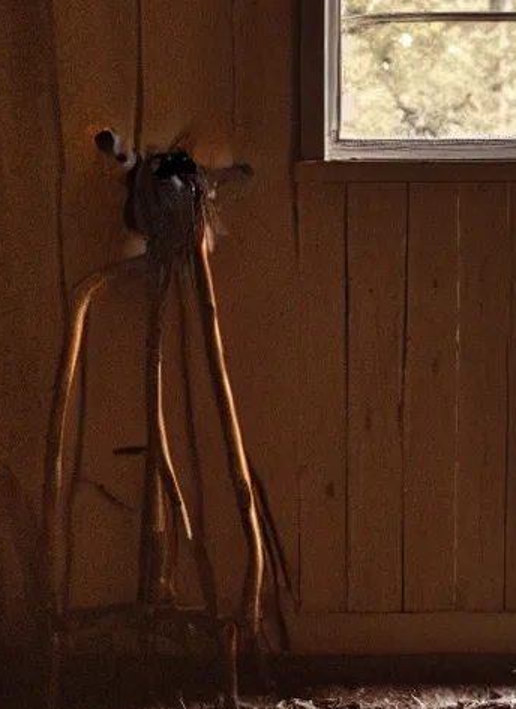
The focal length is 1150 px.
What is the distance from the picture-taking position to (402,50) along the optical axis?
246 centimetres

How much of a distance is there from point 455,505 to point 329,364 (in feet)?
1.38

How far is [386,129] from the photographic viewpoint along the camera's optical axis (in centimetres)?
248

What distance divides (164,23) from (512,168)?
0.80 meters

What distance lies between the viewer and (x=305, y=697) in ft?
7.99

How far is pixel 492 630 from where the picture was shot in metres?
2.54

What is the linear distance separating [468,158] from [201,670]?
1253 millimetres

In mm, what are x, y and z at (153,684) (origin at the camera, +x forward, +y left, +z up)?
(2474, 223, -707)

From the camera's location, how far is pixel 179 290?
8.16 feet

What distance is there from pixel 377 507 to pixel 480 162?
0.78 metres

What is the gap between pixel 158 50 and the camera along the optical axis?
2451 millimetres

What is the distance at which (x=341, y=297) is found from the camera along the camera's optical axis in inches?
98.5

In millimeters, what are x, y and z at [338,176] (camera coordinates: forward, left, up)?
(2425, -170, 379)

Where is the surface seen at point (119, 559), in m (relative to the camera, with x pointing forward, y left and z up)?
(2.57, 0.31, -0.46)

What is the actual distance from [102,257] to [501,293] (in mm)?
871

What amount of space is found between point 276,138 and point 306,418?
615 millimetres

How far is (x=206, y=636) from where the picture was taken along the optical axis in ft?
8.24

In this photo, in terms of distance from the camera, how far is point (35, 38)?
2.45m
